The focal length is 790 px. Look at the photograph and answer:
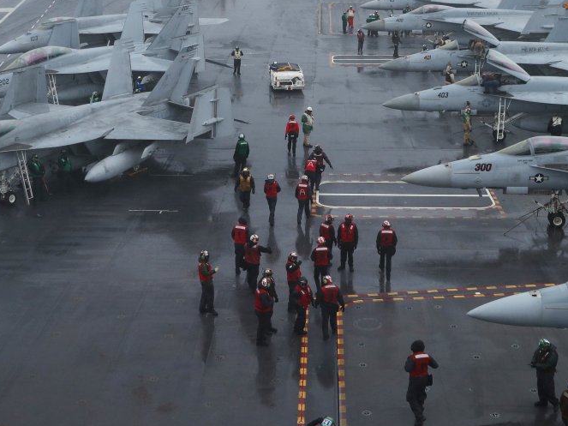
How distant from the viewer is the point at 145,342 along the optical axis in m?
17.4

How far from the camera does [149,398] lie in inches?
605

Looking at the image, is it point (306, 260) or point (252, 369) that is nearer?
point (252, 369)

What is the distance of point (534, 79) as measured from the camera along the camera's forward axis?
29.9 m

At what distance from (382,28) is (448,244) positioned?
88.5 feet

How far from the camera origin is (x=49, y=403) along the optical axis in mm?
15233

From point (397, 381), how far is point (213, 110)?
14160 mm

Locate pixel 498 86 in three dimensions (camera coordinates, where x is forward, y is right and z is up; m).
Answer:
(29.91, 8.25, 4.88)

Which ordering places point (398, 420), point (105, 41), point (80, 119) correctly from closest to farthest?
point (398, 420)
point (80, 119)
point (105, 41)

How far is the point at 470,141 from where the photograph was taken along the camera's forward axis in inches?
1179

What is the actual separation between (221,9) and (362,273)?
1639 inches

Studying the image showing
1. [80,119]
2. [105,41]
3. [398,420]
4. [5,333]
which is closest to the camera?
[398,420]

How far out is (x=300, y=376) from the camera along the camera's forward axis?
15.9 metres

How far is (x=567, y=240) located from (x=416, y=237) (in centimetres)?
423

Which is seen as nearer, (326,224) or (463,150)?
(326,224)

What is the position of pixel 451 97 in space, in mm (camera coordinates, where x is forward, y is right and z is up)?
(30681, 6581, 4556)

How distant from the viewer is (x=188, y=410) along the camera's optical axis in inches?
588

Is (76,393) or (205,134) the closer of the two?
(76,393)

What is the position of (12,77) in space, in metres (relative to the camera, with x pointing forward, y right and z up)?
(28.30, -9.68, 4.83)

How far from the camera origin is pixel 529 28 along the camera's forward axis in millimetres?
42351

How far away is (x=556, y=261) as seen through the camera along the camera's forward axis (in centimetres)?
2074

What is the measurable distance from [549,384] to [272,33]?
3839cm

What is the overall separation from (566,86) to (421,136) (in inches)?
231
